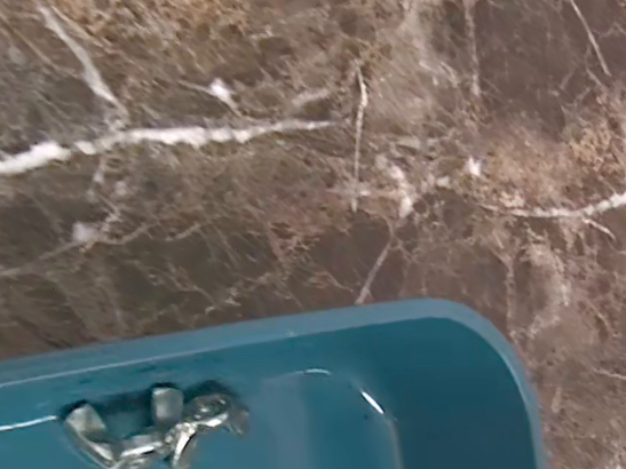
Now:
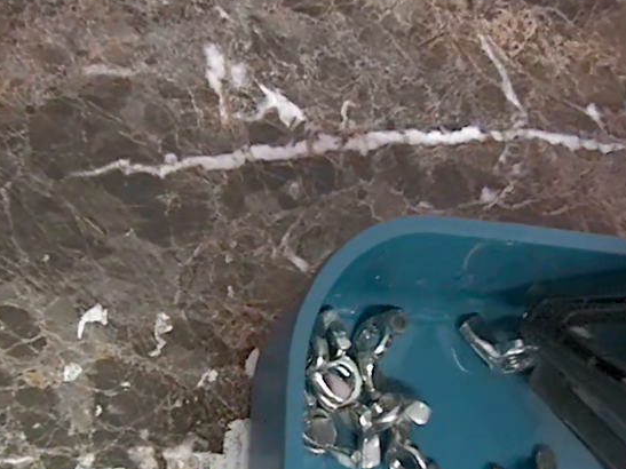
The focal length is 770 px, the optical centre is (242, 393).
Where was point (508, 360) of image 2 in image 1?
[132, 460]
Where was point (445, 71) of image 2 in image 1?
out of view
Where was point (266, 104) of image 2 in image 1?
out of view
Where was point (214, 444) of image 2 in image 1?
out of view
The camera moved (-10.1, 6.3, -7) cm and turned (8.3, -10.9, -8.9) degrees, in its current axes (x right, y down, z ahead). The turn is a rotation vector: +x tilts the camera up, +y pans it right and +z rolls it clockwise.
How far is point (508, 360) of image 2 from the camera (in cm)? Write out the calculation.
Match in image 1: (132, 460)
Lens distortion: small
With the camera's turn undone = (132, 460) rotated by (-8.3, 10.9, 8.9) degrees = (260, 566)
Disparity in x = 260 − 508 = -248 px
Pixels from centre = 260 − 242 = 18 px
Depth = (focal length × move right − pixels from centre × move ahead) / disparity = (770 × (-10.1) − 18 × (-7)) / (-248) = (-7777 − (-126)) / (-248) = -7651 / (-248) = 30.9 cm
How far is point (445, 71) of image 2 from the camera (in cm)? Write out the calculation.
Match in image 1: out of view, so can't triangulate
Depth by eye ≈ 31.9 cm
